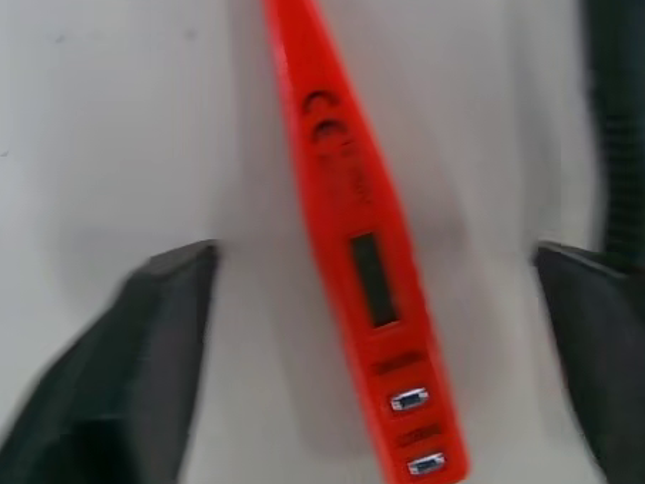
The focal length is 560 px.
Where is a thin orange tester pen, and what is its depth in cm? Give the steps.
Position in the image: (356, 244)
Edges: (300, 201), (388, 177)
Size in pixels = √((388 − 300)² + (201 − 177)²) = 91 px
Real size ≈ 1.5 cm
Distance from the camera = focal length × real size / size in pixels = 560 × 1.5 / 91 = 9.2 cm
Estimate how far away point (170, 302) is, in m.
0.080
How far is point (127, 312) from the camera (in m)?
0.077
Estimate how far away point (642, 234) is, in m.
0.099
